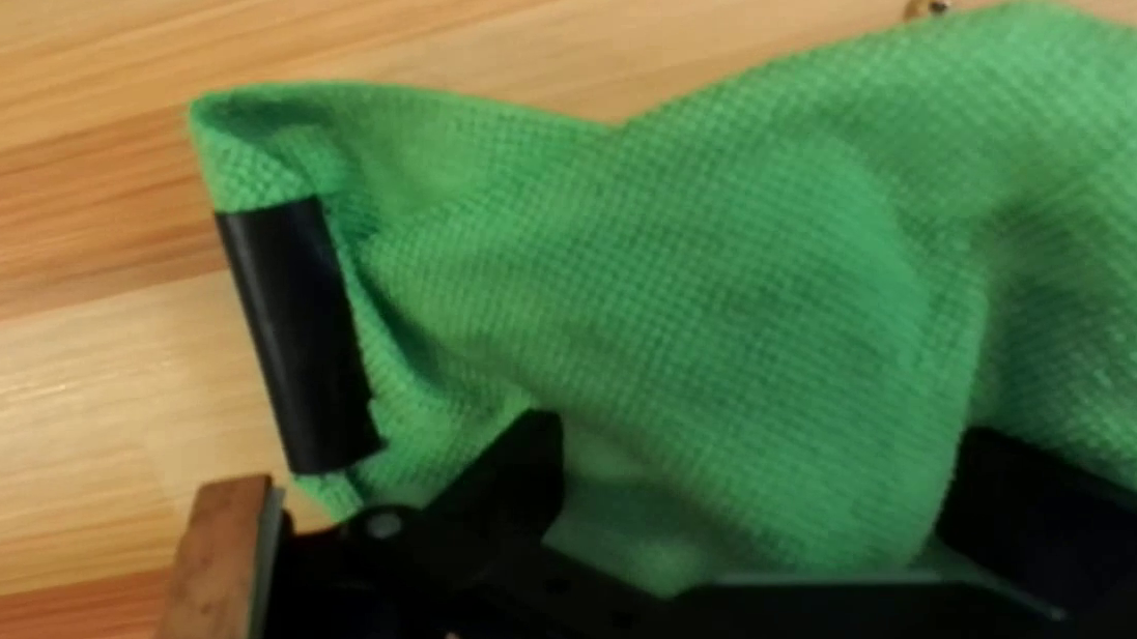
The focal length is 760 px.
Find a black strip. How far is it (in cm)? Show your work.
Position in the image: (301, 335)
Edges: (266, 208), (344, 468)
Size in the image = √((344 - 266)² + (468 - 208)²) = 271 px
Physical size ≈ 5.1 cm
Distance = focal length · physical size / size in the image = 760 · 5.1 / 271 = 14.3 cm
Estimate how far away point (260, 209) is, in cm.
13.6
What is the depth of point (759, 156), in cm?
12.4
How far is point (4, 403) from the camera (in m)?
0.178
